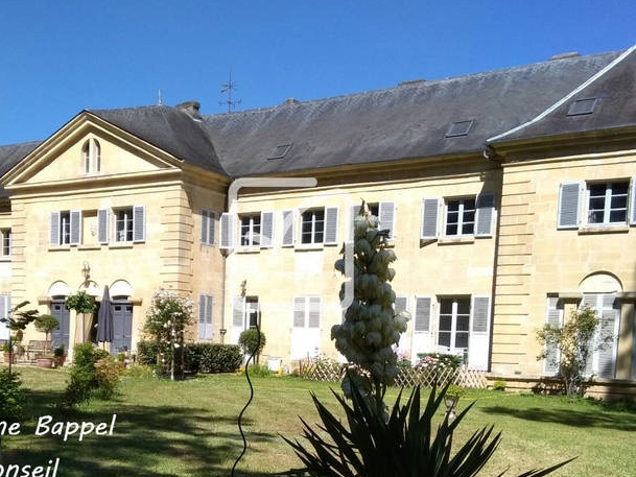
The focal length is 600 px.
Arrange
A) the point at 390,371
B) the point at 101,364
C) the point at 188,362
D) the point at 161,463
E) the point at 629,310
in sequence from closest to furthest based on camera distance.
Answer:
the point at 390,371
the point at 161,463
the point at 101,364
the point at 629,310
the point at 188,362

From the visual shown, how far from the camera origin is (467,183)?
17788 mm

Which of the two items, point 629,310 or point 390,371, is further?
point 629,310

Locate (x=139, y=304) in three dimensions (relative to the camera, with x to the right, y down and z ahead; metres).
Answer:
(-6.12, 2.25, 20.15)

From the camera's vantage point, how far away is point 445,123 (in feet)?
63.3

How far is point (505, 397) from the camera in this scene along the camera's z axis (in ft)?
49.4

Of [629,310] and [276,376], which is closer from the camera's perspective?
[629,310]

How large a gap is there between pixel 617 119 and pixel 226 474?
44.4 feet

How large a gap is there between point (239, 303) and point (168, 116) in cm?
784

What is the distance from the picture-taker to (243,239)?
2098 centimetres

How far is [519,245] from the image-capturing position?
53.7ft

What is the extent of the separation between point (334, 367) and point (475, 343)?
4.18m

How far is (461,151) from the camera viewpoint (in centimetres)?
1750

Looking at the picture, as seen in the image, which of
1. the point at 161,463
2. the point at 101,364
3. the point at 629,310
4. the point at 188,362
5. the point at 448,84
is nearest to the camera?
the point at 161,463

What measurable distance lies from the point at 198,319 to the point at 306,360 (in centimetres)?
393

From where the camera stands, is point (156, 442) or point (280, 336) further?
point (280, 336)

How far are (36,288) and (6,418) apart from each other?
1608cm

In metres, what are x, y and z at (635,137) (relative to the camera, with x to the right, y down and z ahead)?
(7.82, -2.50, 15.12)

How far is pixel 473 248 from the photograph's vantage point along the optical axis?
17533mm

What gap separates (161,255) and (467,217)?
9.86 meters

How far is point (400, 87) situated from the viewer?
2216cm

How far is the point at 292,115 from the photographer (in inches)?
927

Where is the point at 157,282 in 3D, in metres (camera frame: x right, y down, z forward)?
(-5.38, 1.46, 19.71)
